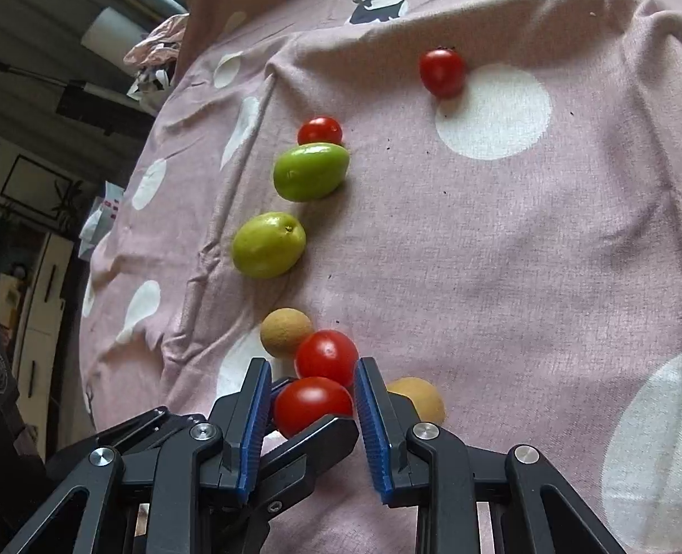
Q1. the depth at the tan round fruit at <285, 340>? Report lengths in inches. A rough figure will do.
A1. 6 in

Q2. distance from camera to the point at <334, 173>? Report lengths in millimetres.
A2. 182 mm

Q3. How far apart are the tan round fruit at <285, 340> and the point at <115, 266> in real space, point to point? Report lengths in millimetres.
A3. 290 mm

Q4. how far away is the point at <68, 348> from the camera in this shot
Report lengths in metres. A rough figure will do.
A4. 1.51 m

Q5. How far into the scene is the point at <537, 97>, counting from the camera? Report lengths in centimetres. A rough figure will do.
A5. 14 cm

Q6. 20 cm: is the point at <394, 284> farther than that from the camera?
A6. no

